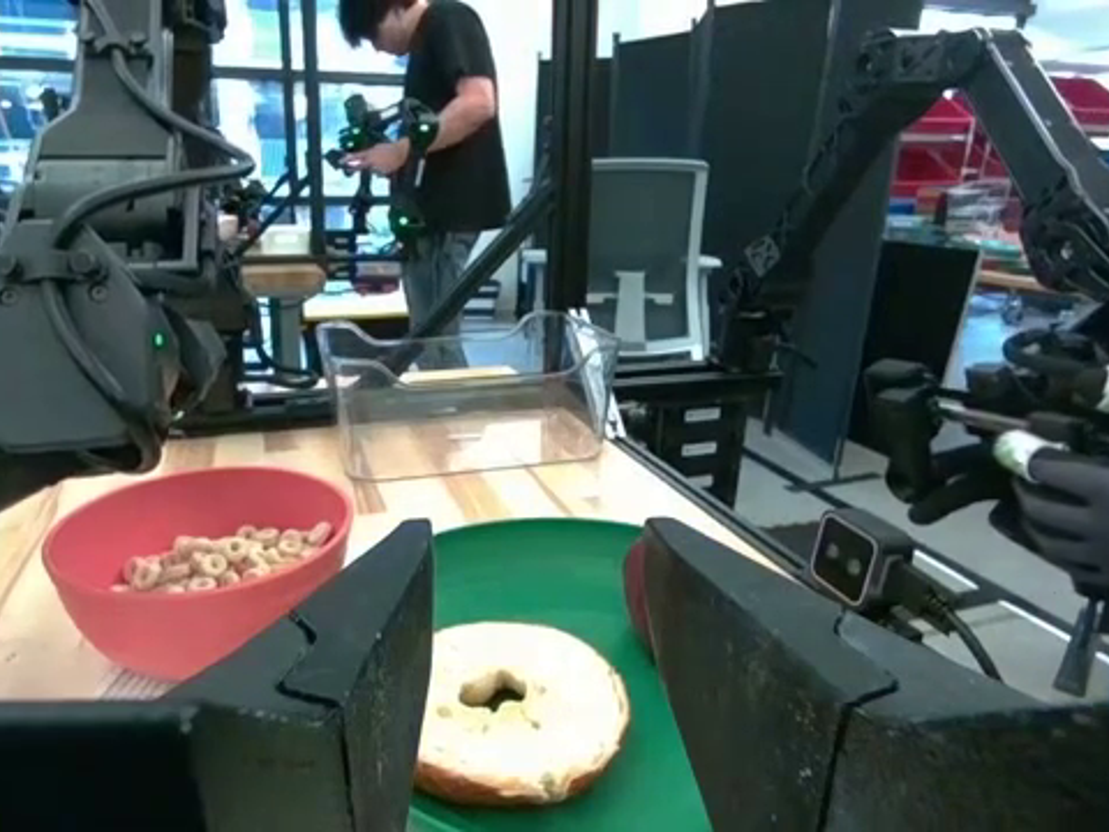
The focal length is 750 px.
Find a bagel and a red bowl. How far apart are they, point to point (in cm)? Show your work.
Bagel: at (527, 696), depth ≈ 32.5 cm
Red bowl: at (165, 634), depth ≈ 32.7 cm
Offset in the image plane ≈ 16.1 cm
Depth offset = 32.7 − 32.5 = 0.2 cm
Distance = √(offset in the image plane² + depth offset²) = √(16.1² + 0.2²) = 16.1 cm
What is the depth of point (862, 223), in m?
2.774
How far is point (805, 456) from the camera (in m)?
3.159
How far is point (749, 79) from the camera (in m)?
2.714
